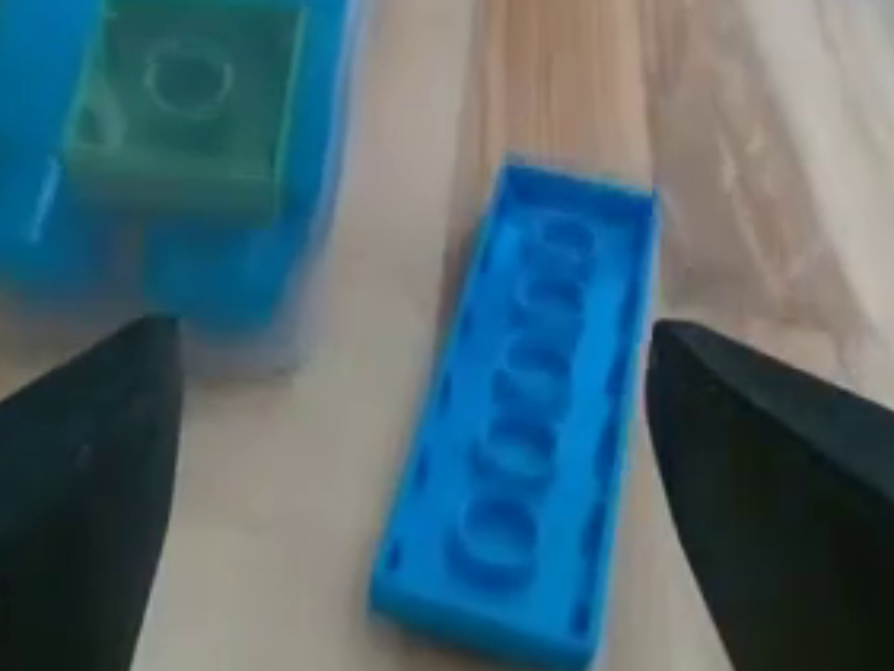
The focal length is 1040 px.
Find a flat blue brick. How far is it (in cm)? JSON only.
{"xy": [516, 399], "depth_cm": 17.1}
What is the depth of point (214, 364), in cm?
18.8
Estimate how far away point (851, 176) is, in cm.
23.0
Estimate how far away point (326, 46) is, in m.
0.162
